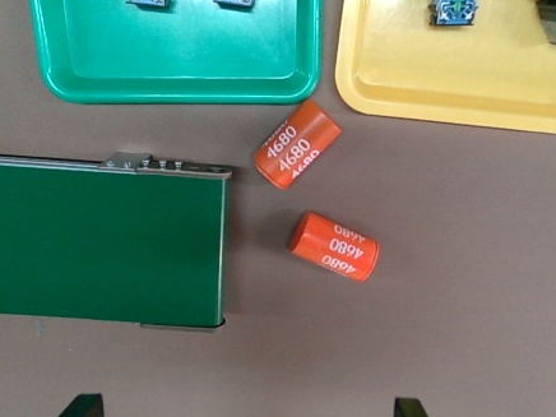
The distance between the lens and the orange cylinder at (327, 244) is 493 millimetres.
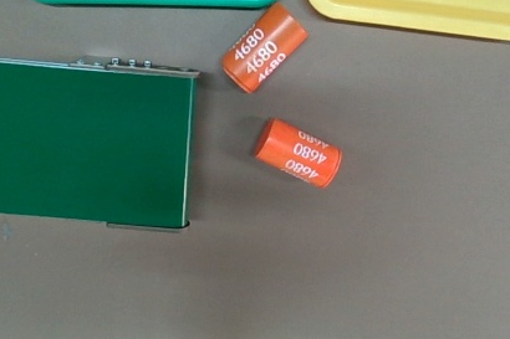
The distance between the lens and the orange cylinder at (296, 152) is 490 millimetres.
